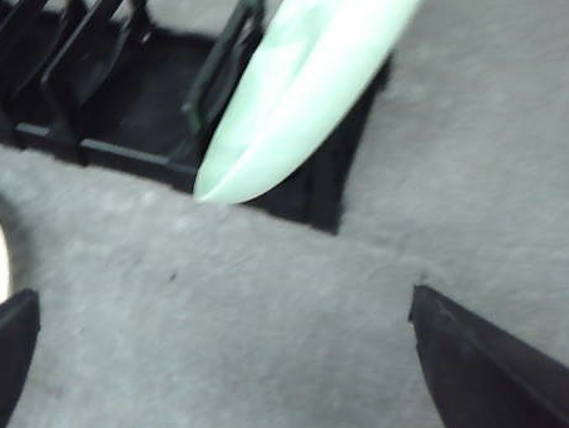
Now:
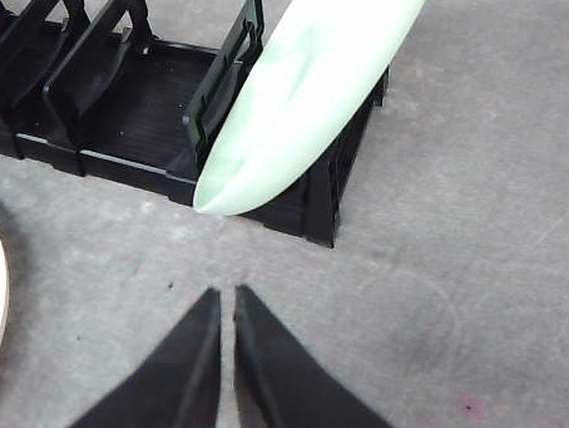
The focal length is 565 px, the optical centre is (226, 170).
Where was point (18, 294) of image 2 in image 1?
[20, 287]
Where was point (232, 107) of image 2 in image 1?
[234, 93]
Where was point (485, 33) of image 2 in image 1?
[492, 12]
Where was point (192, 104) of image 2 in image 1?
[192, 91]
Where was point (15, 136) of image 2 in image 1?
[15, 127]
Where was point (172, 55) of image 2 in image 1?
[172, 43]
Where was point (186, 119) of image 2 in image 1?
[186, 107]
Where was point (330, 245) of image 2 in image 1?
[334, 232]
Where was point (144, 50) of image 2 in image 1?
[144, 38]
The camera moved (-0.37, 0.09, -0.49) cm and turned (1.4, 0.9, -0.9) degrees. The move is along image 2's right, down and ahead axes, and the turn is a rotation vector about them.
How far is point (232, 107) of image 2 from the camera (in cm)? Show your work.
Match in image 1: (234, 93)
Lens distortion: small
Without the rotation = (234, 93) rotated by (-1.4, -0.9, 0.9) degrees = (226, 107)
Shift in x = 226 - 232 = -6 px, too small to triangulate
Depth by eye ≈ 34.2 cm
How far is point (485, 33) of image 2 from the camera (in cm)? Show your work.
Match in image 1: (492, 12)
Lens distortion: small
Without the rotation = (492, 12) rotated by (-1.4, -0.9, 0.9) degrees = (482, 32)
Shift in x = 482 - 485 = -3 px, too small to triangulate
Depth by eye ≈ 37.7 cm
